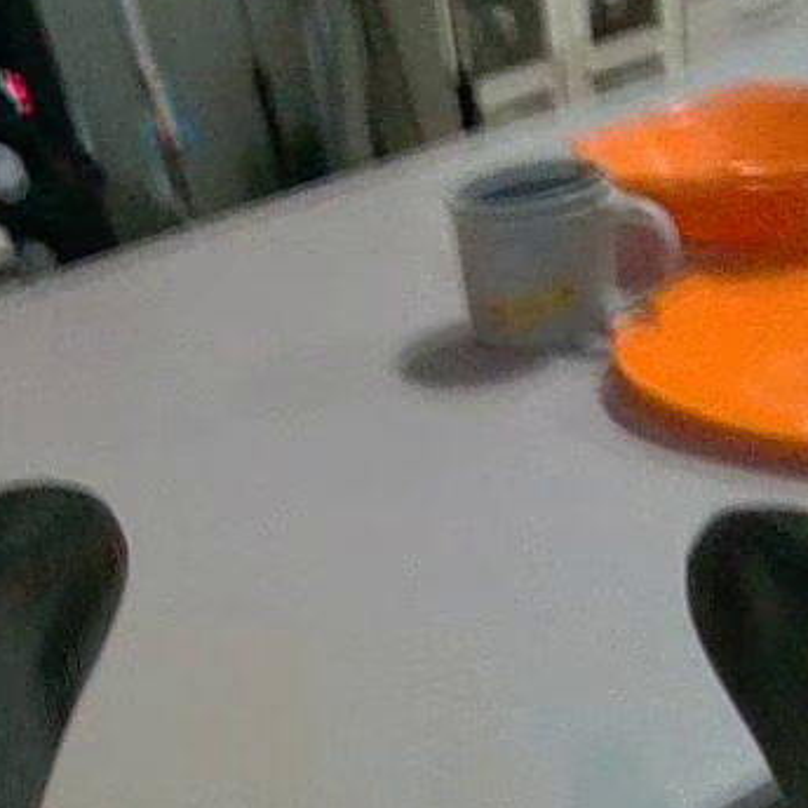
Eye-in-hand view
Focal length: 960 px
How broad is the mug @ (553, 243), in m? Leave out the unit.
0.099
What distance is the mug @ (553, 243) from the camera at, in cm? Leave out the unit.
44.5
